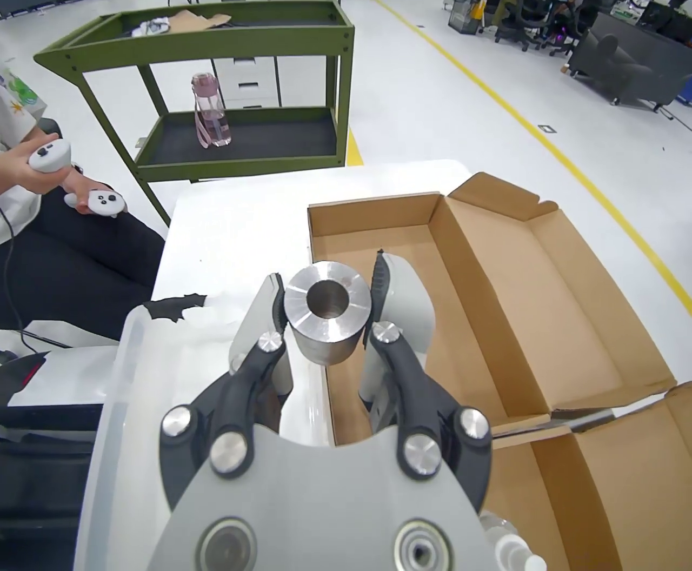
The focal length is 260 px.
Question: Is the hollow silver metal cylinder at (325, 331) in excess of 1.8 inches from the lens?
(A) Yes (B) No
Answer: (A)

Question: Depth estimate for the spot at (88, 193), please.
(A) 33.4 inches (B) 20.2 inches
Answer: (B)

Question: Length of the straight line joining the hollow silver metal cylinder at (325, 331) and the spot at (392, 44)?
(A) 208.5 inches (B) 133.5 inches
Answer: (B)

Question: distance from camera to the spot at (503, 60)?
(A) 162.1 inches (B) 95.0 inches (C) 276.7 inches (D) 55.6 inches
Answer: (B)

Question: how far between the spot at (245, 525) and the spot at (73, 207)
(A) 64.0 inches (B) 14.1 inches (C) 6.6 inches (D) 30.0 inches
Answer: (D)

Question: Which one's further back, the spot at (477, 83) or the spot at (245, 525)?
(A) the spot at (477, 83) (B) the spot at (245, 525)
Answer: (A)

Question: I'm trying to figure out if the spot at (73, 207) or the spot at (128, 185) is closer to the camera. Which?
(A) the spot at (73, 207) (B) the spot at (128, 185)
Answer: (A)

